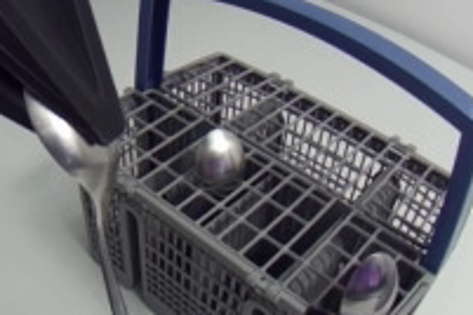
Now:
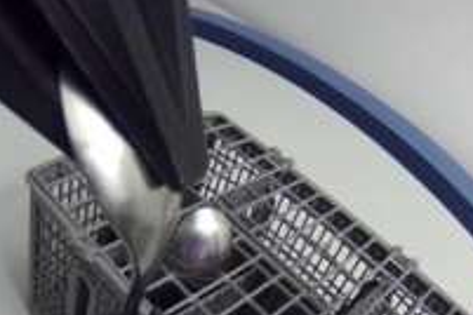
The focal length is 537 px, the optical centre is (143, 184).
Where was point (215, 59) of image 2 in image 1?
[216, 7]
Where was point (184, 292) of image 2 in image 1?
[213, 202]
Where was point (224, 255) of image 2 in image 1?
[240, 167]
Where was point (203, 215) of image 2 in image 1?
[216, 138]
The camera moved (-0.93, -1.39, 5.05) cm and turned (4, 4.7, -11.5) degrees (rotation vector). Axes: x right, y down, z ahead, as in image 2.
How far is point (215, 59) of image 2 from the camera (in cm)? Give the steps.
In image 1: (216, 7)
Lens distortion: too large to triangulate
Depth by eye ≈ 70.3 cm
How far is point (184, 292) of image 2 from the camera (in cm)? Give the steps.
In image 1: (213, 202)
Lens distortion: small
Corrected for the turn = (213, 202) rotated by (-4, -4.7, 11.5) degrees = (160, 248)
Shift in y = 248 − 292 = -44 px
Pixels from centre = 248 − 184 = 64 px
Depth = (focal length × move down − pixels from centre × move ahead) / shift = (537 × (-1.39) − 64 × 5.05) / (-44) = (-746.43 − 323.2) / (-44) = -1069.63 / (-44) = 24.3 cm
